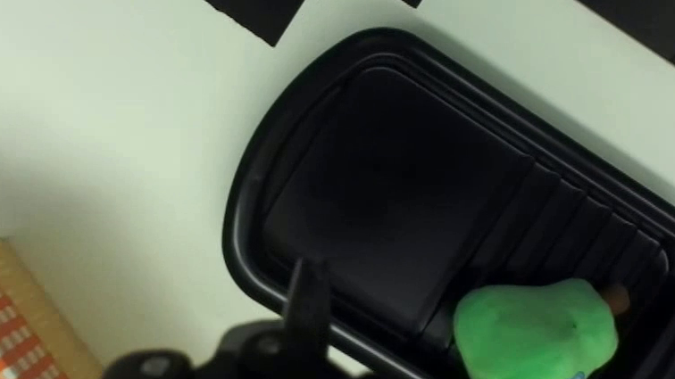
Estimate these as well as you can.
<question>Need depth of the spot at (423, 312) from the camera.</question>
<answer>36.5 centimeters</answer>
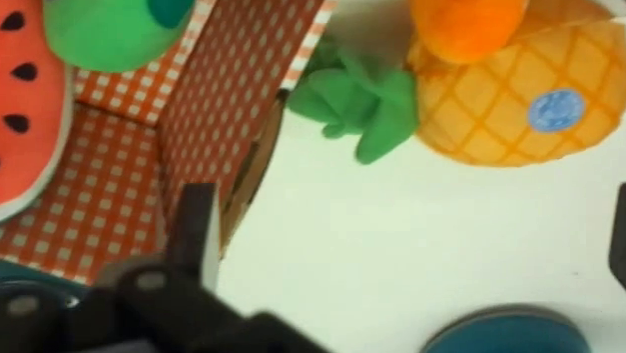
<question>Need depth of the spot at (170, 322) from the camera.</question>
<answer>10.7 centimeters</answer>
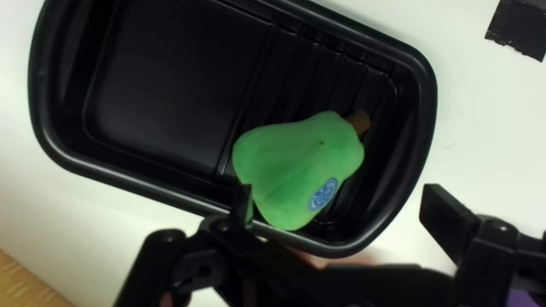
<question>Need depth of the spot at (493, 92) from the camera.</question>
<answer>24.1 centimeters</answer>
